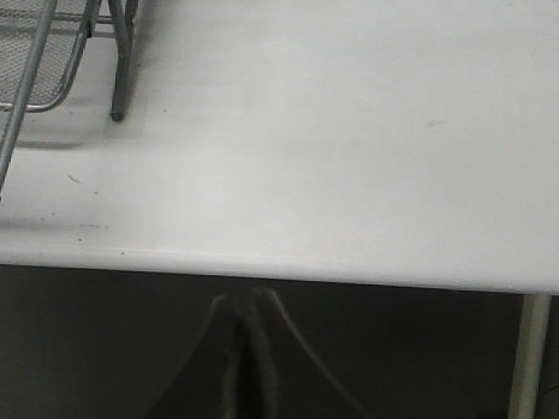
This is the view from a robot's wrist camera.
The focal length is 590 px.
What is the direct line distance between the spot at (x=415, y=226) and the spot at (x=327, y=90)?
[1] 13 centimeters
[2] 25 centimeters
[1]
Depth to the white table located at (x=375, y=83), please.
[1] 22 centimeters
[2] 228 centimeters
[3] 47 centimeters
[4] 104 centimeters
[3]
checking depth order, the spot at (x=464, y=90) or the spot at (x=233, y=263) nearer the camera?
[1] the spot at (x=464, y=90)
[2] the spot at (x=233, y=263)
[2]
